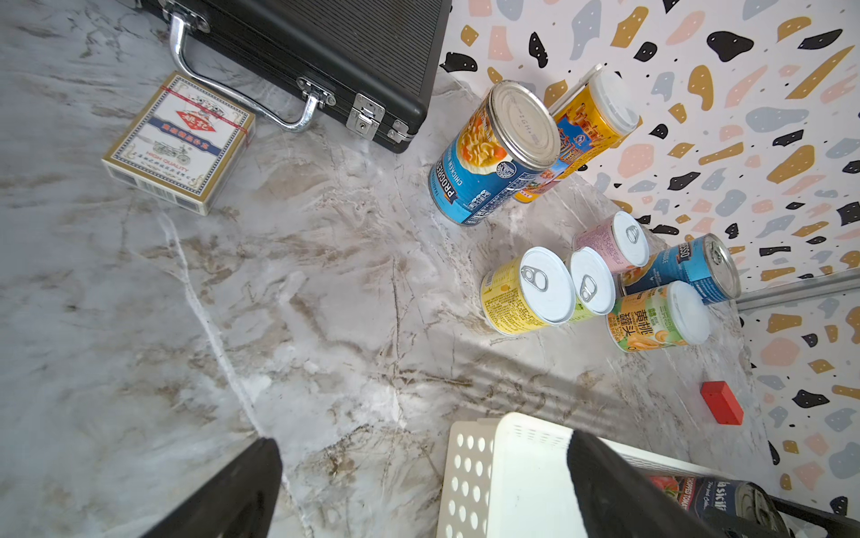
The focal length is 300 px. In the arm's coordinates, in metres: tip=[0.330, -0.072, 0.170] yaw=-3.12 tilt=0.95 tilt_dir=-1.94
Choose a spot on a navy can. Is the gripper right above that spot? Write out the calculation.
Navy can: pixel (506, 146)
Spot straight below the gripper: (323, 427)
Error right in the picture ≈ 0.102 m
Error up in the picture ≈ 0.203 m
Picture right, in the arm's axes = (cos(yaw), sin(yaw)) = (cos(-3.12), sin(-3.12)) = (-1.000, -0.022)
Picture up, in the arm's axes = (-sin(yaw), cos(yaw)) = (0.022, -1.000)
Move = error right · picture right + error up · picture up = 0.102 · (-1.000, -0.022) + 0.203 · (0.022, -1.000) = (-0.098, -0.205) m
New position = tip + move = (0.330, -0.072) + (-0.098, -0.205) = (0.232, -0.277) m
Distance to move = √((-0.098)² + (-0.205)²) = 0.227 m
Lined up (within 0.02 m)? 0.227 ≥ 0.02, so no
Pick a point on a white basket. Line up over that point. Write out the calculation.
White basket: pixel (494, 479)
Spot straight below the gripper: (323, 427)
Error right in the picture ≈ 0.091 m
Error up in the picture ≈ -0.026 m
Picture right, in the arm's axes = (cos(yaw), sin(yaw)) = (cos(-3.12), sin(-3.12)) = (-1.000, -0.022)
Picture up, in the arm's axes = (-sin(yaw), cos(yaw)) = (0.022, -1.000)
Move = error right · picture right + error up · picture up = 0.091 · (-1.000, -0.022) + (-0.026) · (0.022, -1.000) = (-0.092, 0.024) m
New position = tip + move = (0.330, -0.072) + (-0.092, 0.024) = (0.238, -0.048) m
Distance to move = √((-0.092)² + 0.024²) = 0.095 m
Already lined up (within 0.02 m)? 0.095 ≥ 0.02, so no
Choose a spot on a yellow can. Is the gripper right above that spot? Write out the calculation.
Yellow can: pixel (526, 292)
Spot straight below the gripper: (323, 427)
Error right in the picture ≈ 0.159 m
Error up in the picture ≈ 0.107 m
Picture right, in the arm's axes = (cos(yaw), sin(yaw)) = (cos(-3.12), sin(-3.12)) = (-1.000, -0.022)
Picture up, in the arm's axes = (-sin(yaw), cos(yaw)) = (0.022, -1.000)
Move = error right · picture right + error up · picture up = 0.159 · (-1.000, -0.022) + 0.107 · (0.022, -1.000) = (-0.157, -0.110) m
New position = tip + move = (0.330, -0.072) + (-0.157, -0.110) = (0.173, -0.182) m
Distance to move = √((-0.157)² + (-0.110)²) = 0.192 m
Lined up (within 0.02 m)? 0.192 ≥ 0.02, so no
